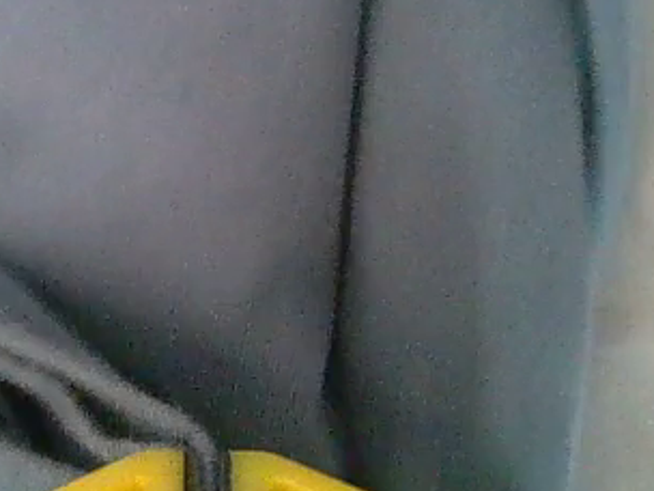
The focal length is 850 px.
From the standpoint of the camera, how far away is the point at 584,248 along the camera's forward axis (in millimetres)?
121

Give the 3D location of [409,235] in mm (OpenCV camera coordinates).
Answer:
(12, -2, 131)

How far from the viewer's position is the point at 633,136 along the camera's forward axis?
0.118m

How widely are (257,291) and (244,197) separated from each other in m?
0.015

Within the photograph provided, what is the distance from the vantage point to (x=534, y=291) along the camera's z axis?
0.408ft

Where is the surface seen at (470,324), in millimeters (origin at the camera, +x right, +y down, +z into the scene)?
(20, 11, 129)

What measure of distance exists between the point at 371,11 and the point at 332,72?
0.011 metres

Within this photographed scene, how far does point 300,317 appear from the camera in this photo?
5.45 inches

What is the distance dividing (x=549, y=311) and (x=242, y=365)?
1.93 inches

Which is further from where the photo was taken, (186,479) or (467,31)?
(467,31)

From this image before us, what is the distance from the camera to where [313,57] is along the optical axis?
127mm

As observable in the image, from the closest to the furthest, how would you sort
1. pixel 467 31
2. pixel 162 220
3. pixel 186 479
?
pixel 186 479 < pixel 467 31 < pixel 162 220

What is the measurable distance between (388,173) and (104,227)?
50mm

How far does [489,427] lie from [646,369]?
23mm

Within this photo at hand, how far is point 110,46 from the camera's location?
0.448 feet

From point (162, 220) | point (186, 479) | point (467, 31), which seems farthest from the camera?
point (162, 220)

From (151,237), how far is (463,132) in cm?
5.4

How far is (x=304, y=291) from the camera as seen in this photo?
0.137 metres

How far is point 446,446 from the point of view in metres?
0.136

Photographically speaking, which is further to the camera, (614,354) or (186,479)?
(614,354)

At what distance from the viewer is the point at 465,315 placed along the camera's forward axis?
12.9 centimetres

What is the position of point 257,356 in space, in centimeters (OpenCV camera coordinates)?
(-1.2, 1.8, 14.0)
